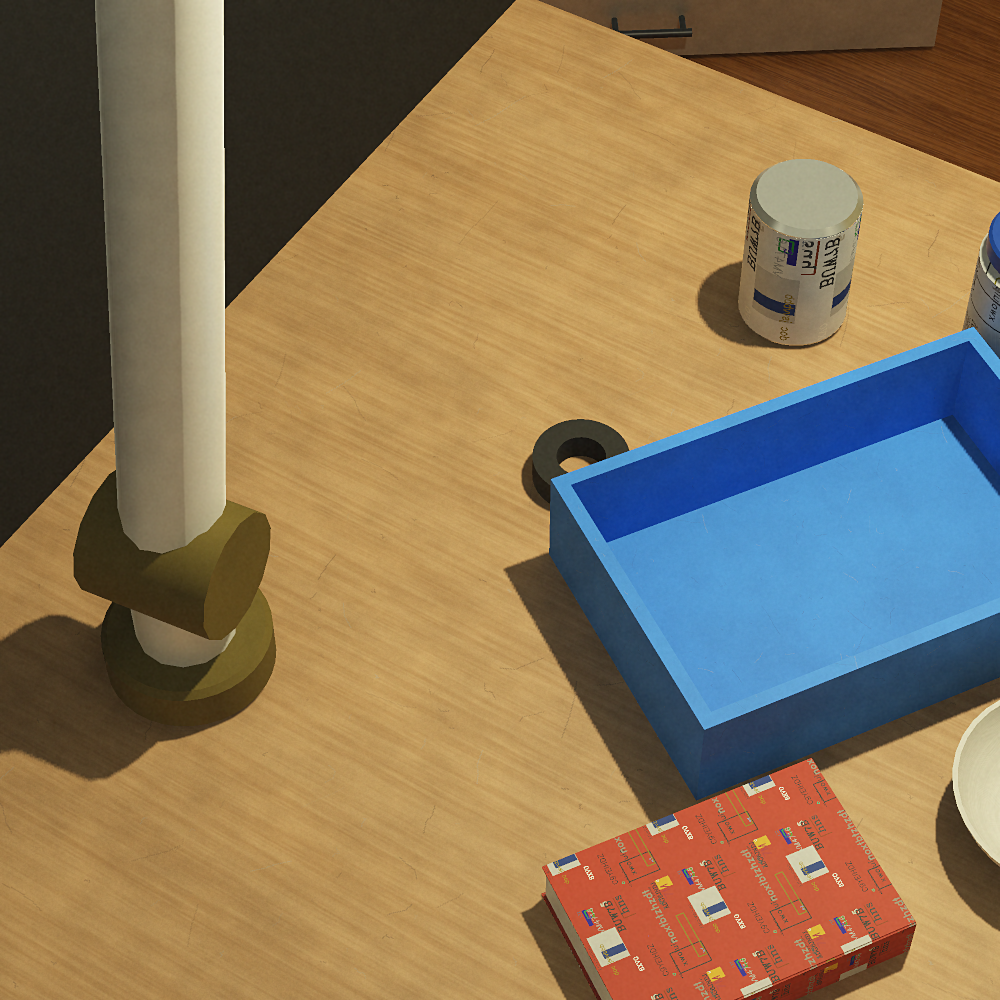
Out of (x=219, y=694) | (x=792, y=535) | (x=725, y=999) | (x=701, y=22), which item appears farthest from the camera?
(x=701, y=22)

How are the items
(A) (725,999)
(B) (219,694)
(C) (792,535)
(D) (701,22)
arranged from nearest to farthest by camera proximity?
1. (A) (725,999)
2. (B) (219,694)
3. (C) (792,535)
4. (D) (701,22)

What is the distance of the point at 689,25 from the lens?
3.081m

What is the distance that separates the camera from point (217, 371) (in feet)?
4.184

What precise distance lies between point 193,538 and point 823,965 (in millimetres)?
419

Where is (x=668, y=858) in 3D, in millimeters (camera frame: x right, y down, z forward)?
(94, 201, 1339)

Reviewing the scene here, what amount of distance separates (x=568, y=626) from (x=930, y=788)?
24.1 centimetres

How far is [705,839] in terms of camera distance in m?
1.347

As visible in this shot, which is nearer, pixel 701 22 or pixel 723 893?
pixel 723 893

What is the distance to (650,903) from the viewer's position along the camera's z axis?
132.1 centimetres

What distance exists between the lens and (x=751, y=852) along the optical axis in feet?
4.400

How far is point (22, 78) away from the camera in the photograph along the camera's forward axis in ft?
4.352

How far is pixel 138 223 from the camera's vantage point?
119.2cm

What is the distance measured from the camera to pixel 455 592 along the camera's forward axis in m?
1.494

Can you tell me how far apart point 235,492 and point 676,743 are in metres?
0.344

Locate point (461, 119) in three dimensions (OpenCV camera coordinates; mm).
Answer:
(-28, -281, 1767)

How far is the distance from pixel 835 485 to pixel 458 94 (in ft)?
1.485

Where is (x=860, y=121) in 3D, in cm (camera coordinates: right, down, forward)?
(46.1, -48.4, 306.2)

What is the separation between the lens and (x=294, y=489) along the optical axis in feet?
5.074

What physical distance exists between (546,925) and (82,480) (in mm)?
440

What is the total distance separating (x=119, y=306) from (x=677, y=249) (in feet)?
1.819

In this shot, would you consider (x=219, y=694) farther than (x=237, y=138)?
No
